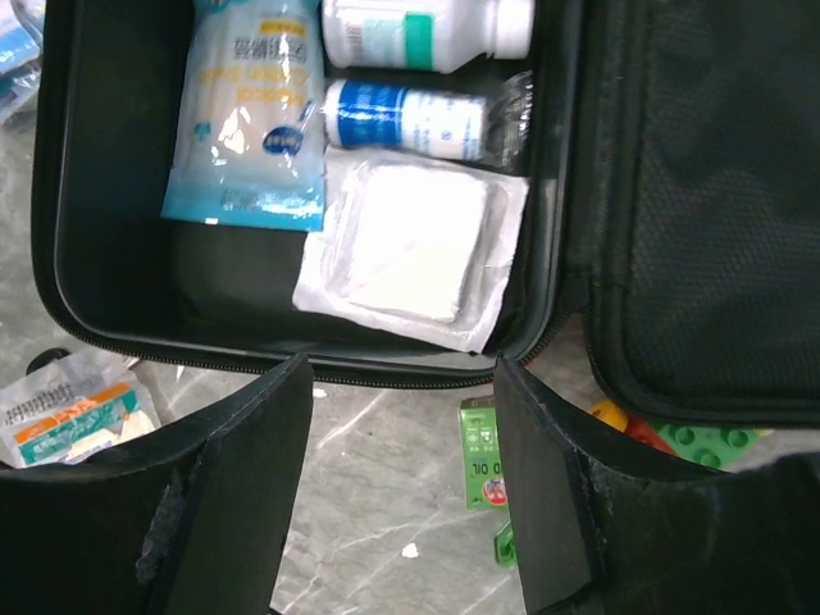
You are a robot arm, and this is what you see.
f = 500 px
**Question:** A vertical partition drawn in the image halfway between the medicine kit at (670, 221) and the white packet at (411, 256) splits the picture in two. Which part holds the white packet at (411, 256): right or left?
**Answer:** Left.

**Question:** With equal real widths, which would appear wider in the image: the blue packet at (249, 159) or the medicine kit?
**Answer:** The medicine kit.

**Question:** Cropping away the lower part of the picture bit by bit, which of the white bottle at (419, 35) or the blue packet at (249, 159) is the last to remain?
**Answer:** The white bottle.

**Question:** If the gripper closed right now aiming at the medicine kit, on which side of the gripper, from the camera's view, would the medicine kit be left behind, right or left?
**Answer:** Right.

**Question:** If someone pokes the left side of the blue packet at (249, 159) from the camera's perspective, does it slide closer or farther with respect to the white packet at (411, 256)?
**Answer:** Closer.

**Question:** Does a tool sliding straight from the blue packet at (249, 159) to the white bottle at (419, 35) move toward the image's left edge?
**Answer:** No.

